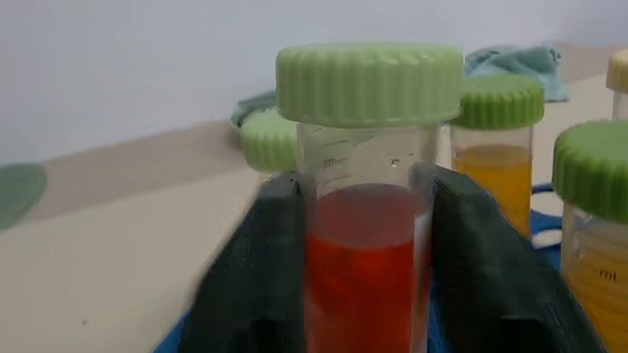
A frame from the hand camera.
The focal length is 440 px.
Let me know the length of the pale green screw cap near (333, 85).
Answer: about 3.5 centimetres
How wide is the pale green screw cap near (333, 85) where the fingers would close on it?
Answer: about 1.4 centimetres
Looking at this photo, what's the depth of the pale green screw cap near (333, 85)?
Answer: about 7.5 centimetres
